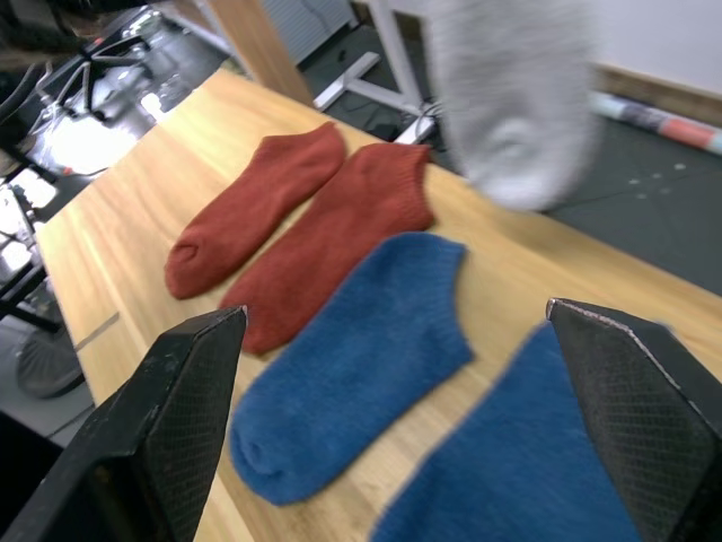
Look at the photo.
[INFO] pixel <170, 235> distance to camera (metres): 0.403
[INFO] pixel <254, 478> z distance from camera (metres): 0.240
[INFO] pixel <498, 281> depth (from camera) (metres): 0.252
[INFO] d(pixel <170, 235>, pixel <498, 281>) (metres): 0.297
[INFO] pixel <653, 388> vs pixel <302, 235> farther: pixel <302, 235>
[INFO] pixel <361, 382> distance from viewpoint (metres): 0.249
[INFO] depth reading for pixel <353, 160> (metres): 0.350
